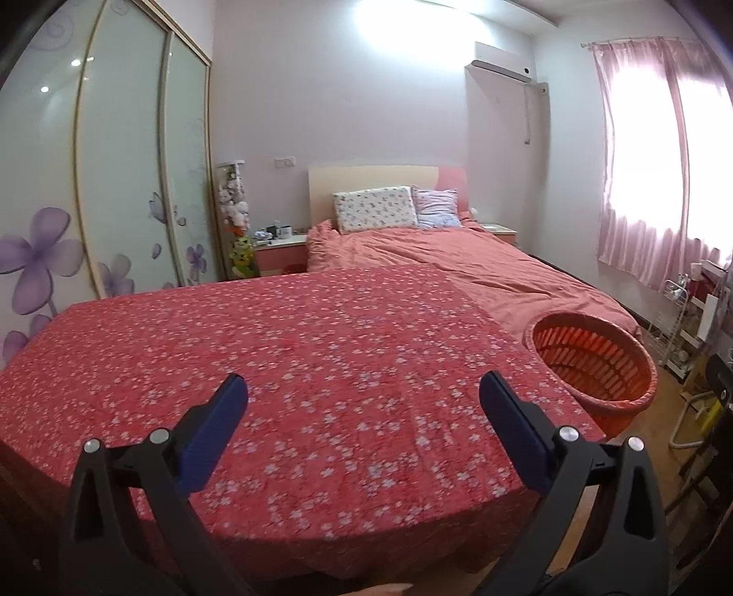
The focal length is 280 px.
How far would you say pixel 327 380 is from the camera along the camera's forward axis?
308 millimetres

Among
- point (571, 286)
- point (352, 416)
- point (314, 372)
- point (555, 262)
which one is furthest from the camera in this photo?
point (555, 262)

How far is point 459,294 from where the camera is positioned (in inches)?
20.18

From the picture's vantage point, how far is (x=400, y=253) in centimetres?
163.7

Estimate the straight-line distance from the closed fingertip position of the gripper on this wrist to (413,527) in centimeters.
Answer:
13.7

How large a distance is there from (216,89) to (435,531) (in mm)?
2845

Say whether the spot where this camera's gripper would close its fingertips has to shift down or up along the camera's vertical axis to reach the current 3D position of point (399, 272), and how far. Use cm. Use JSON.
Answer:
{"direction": "up", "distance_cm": 9.7}

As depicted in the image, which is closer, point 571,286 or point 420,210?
point 571,286

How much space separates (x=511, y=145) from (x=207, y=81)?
9.738 ft

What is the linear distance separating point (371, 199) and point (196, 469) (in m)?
2.27

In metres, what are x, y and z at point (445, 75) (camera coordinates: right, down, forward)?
(0.758, -2.118, 1.948)

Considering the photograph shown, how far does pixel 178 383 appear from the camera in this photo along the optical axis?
0.29 m

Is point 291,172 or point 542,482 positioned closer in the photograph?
point 542,482

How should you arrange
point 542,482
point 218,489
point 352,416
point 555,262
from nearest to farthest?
1. point 542,482
2. point 218,489
3. point 352,416
4. point 555,262

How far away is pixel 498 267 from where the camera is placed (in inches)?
55.45

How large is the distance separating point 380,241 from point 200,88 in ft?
6.50

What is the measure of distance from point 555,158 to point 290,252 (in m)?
2.83

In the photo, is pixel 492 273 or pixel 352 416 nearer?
pixel 352 416

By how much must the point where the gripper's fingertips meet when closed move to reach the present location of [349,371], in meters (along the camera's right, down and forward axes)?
(-0.018, 0.048, 0.194)

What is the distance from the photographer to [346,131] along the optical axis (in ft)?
6.83

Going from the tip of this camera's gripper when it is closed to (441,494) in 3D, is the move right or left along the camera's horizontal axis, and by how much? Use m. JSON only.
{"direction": "right", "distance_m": 0.060}

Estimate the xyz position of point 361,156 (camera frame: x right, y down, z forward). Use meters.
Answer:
(-0.028, -1.232, 2.190)

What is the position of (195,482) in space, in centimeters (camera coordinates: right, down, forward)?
(-5.1, 5.5, 6.1)

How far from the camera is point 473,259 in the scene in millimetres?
1537

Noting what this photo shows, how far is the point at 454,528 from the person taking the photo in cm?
16.1

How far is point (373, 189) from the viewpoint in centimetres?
217.6

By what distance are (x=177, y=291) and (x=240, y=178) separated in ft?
6.06
